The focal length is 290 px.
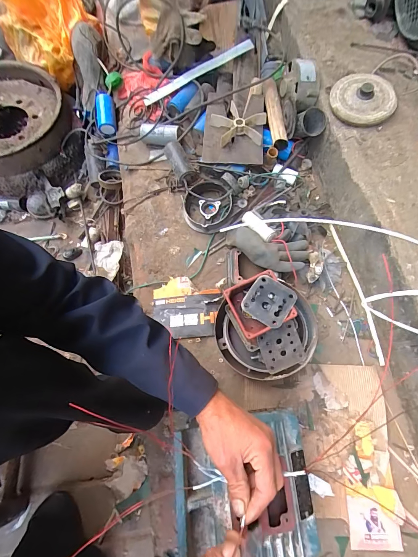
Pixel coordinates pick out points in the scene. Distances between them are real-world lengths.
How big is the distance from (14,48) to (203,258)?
1.09m

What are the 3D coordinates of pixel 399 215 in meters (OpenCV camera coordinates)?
(0.370, -0.121, 0.539)

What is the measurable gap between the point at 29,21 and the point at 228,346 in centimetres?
129.1

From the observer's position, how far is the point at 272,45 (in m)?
0.92

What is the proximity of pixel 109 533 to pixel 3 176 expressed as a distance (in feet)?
3.45

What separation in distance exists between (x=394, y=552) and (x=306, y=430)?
9.50 inches

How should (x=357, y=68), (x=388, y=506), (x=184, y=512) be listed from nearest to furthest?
(x=184, y=512)
(x=388, y=506)
(x=357, y=68)

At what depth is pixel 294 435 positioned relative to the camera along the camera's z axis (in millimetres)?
428

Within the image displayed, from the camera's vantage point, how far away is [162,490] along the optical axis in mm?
545

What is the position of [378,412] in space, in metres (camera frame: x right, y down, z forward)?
(0.338, 0.267, 0.543)

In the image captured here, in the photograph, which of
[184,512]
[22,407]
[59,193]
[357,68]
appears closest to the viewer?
[22,407]

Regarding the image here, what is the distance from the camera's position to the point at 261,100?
0.83 m

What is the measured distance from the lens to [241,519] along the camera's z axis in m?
0.31

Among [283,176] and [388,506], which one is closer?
[388,506]

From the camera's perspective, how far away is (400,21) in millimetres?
690

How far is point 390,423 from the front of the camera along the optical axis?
552 millimetres

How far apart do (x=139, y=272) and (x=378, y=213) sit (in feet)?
1.84

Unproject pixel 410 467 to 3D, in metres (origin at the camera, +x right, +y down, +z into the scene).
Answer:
(0.391, 0.367, 0.521)

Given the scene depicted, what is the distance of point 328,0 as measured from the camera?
2.607 ft

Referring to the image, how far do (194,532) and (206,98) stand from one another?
0.97 m

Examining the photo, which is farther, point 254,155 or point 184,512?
point 254,155

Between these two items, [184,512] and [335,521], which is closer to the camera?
[184,512]

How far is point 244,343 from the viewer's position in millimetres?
549
